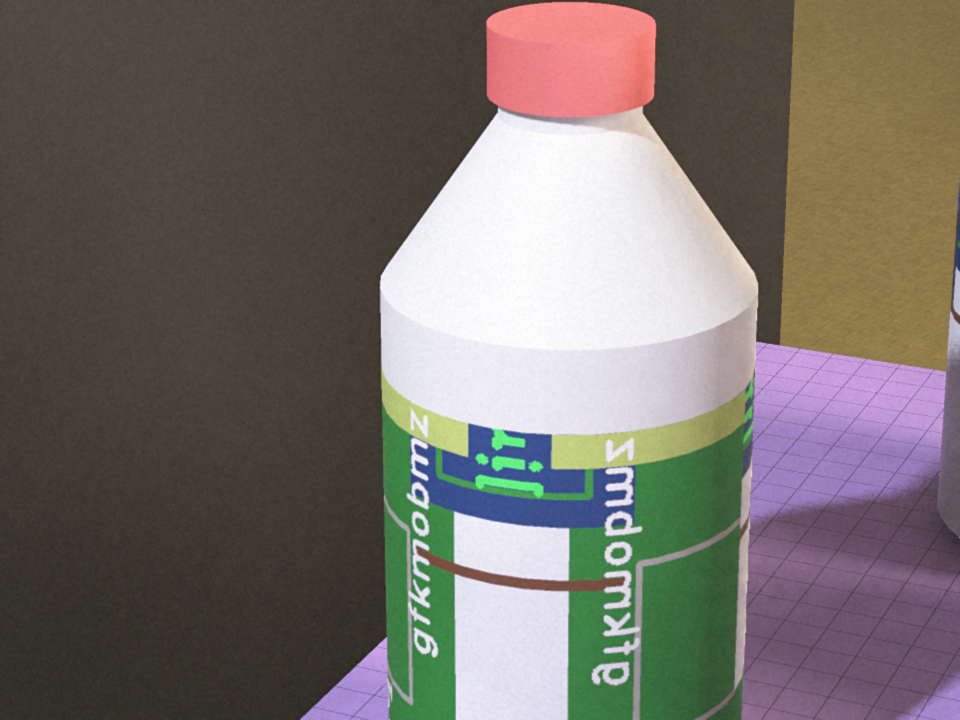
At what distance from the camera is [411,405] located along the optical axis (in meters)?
0.46

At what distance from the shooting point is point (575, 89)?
442mm

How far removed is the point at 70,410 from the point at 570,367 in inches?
17.20

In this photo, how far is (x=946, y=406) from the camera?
24.12 inches

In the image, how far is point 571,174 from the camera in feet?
1.46

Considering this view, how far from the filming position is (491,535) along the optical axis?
45.5cm

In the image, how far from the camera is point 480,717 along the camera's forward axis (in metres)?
0.47

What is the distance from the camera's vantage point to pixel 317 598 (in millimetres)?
973

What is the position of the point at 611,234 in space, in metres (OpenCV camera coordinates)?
(0.023, -0.022, 0.444)

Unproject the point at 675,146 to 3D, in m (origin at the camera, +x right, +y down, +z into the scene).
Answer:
(0.083, -0.091, 1.087)

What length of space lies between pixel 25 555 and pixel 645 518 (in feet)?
1.43

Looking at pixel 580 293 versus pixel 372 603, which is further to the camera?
pixel 372 603

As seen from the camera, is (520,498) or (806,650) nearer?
(520,498)

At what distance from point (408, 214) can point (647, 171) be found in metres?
0.51

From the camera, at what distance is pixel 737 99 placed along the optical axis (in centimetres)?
111.6

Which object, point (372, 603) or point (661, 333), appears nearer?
point (661, 333)

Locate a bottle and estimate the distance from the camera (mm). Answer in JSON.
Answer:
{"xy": [567, 405], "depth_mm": 442}

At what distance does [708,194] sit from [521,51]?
0.68 meters
